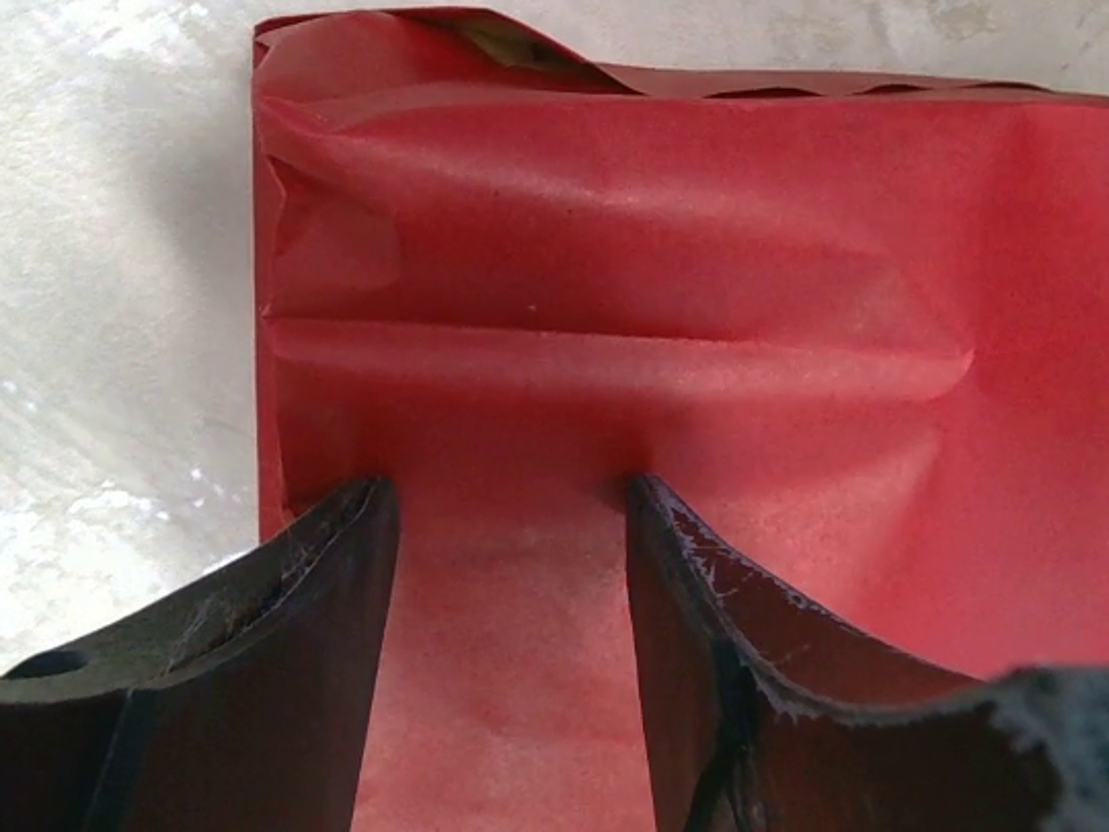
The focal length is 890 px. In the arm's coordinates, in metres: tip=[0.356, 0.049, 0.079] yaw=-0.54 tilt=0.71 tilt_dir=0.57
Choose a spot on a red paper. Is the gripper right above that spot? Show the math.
Red paper: pixel (960, 317)
Spot straight below the gripper: (492, 472)
Gap right in the picture ~ 0.093 m
Gap up in the picture ~ 0.024 m
Picture right, in the arm's axes = (cos(yaw), sin(yaw)) = (cos(-0.54), sin(-0.54)) = (0.858, -0.514)
Picture up, in the arm's axes = (-sin(yaw), cos(yaw)) = (0.514, 0.858)
Move = gap right * picture right + gap up * picture up = 0.093 * (0.858, -0.514) + 0.024 * (0.514, 0.858) = (0.092, -0.027) m
Goal = tip + move = (0.356, 0.049) + (0.092, -0.027) = (0.448, 0.022) m
Distance to move = sqrt(0.092**2 + (-0.027)**2) = 0.096 m
Lined up (within 0.02 m)? 0.096 >= 0.02, so no
